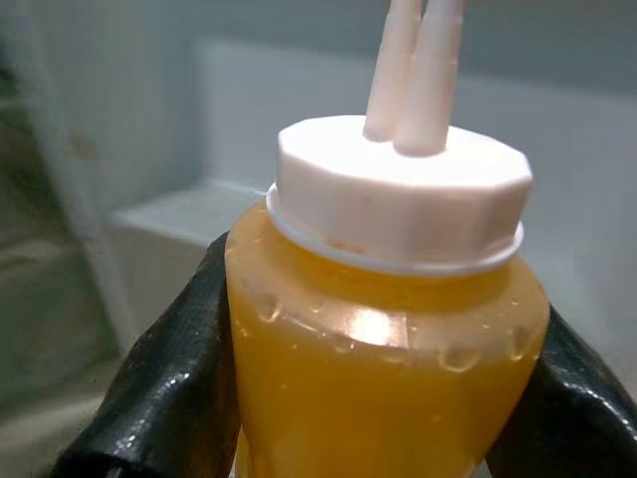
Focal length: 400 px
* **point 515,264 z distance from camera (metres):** 0.068
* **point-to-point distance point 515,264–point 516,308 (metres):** 0.010
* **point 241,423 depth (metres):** 0.071
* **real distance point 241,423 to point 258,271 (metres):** 0.030
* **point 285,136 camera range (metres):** 0.064
